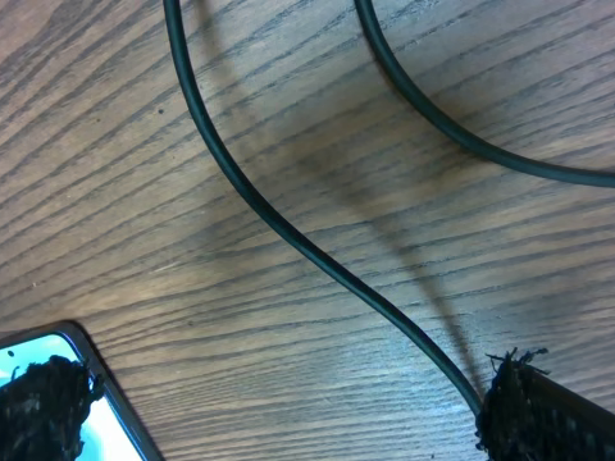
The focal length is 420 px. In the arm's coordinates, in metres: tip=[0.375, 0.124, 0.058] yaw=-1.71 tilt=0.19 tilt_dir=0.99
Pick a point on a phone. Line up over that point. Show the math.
Phone: pixel (114, 437)
Spot straight below the gripper: (319, 275)
Gap right in the picture ≈ -0.097 m
Gap up in the picture ≈ -0.096 m
Picture right, in the arm's axes = (cos(yaw), sin(yaw)) = (cos(-1.71), sin(-1.71)) = (-0.139, -0.990)
Picture up, in the arm's axes = (-sin(yaw), cos(yaw)) = (0.990, -0.139)
Move = gap right × picture right + gap up × picture up = -0.097 × (-0.139, -0.990) + (-0.096) × (0.990, -0.139) = (-0.082, 0.109) m
Goal = tip + move = (0.375, 0.124) + (-0.082, 0.109) = (0.293, 0.233) m
Distance to move = √((-0.082)² + 0.109²) = 0.136 m
Lined up already (within 0.02 m)? 0.136 ≥ 0.02, so no
